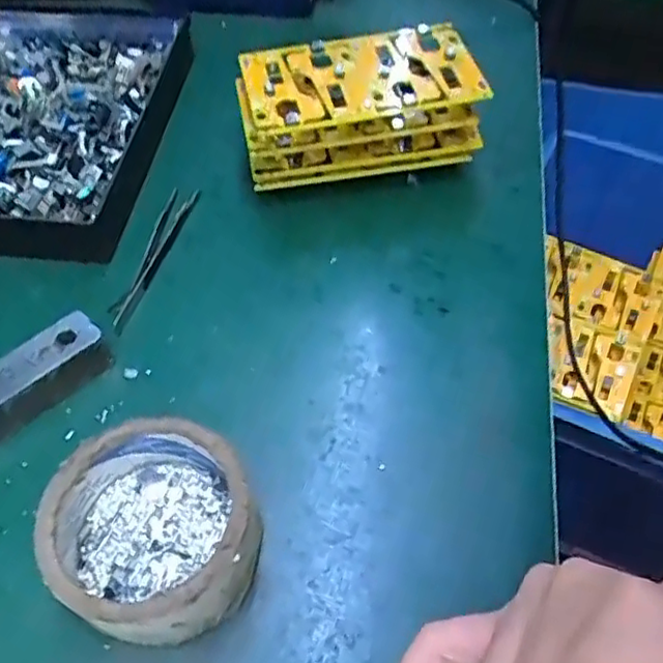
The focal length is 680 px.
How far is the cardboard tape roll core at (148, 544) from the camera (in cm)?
29.0
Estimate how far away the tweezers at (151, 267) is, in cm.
41.6
